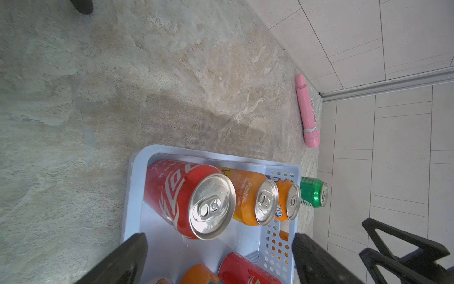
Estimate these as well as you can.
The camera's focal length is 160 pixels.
To aim the arm at the red aluminium can at (191, 196), jog it 0.022 m left and 0.002 m up.
The fingertips would come level with the red aluminium can at (191, 196) after a forward move of 0.032 m.
